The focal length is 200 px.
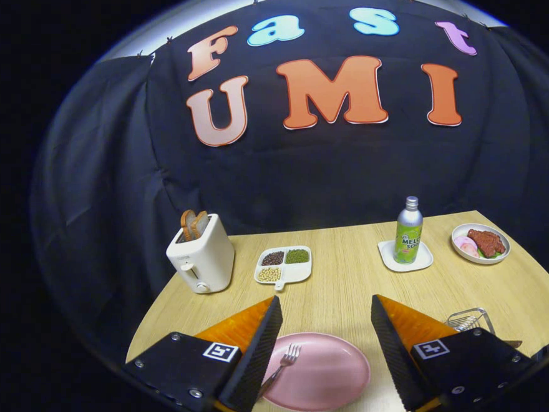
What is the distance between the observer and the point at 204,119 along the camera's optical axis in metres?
0.721

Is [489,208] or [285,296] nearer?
[285,296]

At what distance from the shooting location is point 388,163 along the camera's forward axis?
1.996 ft

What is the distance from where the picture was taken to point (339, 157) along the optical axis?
0.652 metres

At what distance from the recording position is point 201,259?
0.444 m

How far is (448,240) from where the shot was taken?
42.6 cm

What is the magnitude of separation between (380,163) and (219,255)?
605 millimetres

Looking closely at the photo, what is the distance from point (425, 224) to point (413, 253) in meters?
0.244

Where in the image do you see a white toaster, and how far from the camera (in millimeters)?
(202, 258), 446 millimeters

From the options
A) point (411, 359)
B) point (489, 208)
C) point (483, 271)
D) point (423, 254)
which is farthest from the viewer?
point (489, 208)

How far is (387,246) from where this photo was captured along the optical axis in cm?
49.8

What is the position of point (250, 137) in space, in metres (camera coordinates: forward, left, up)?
(0.708, 0.098, 0.282)

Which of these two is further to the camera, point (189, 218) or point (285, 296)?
point (189, 218)

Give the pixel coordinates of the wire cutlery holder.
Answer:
[470,319]

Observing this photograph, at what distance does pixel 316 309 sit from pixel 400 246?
10.13 inches

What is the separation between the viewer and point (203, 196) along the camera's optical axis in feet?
2.966

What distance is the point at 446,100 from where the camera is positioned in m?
0.424

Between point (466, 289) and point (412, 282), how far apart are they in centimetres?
13.8

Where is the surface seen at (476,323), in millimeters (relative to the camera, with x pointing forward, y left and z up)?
(169, -355, -256)

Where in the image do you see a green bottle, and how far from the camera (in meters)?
[408, 231], 0.371 meters

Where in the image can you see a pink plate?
(333, 374)

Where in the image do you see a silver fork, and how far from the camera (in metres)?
(283, 362), 0.258 metres
